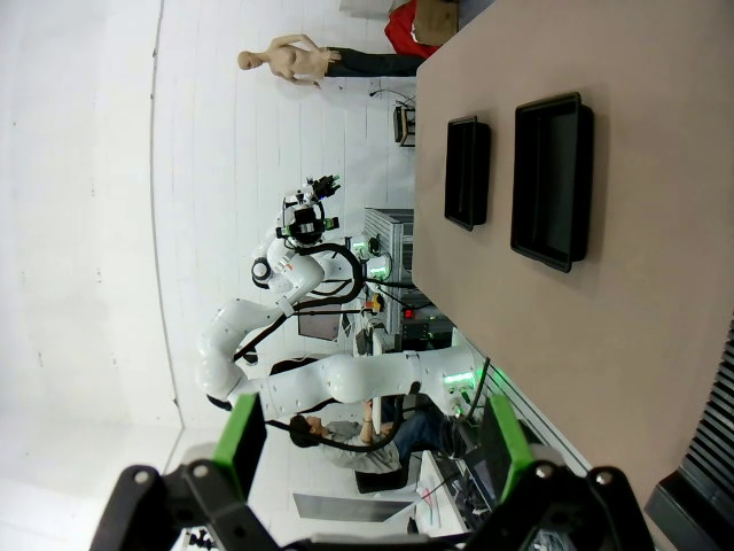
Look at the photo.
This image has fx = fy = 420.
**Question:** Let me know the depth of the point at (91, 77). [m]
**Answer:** 2.896

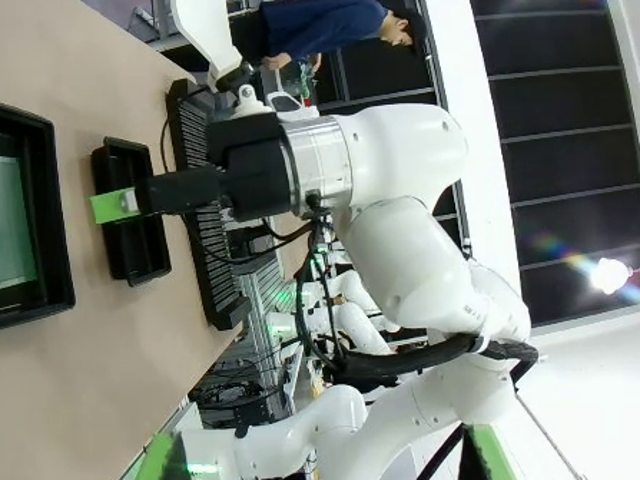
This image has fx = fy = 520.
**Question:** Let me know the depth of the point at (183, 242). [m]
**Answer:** 0.900

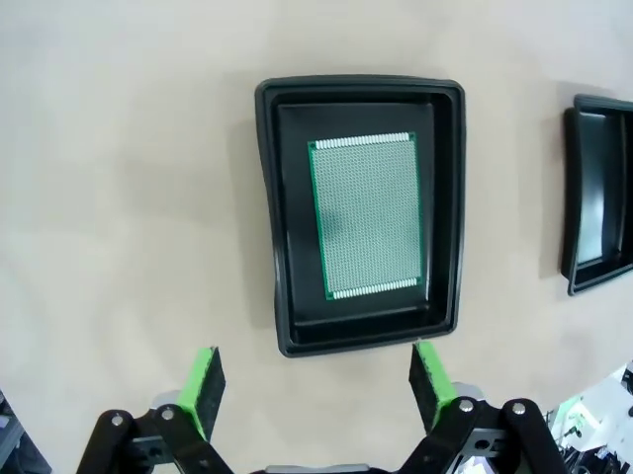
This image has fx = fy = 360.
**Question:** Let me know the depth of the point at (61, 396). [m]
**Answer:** 0.267

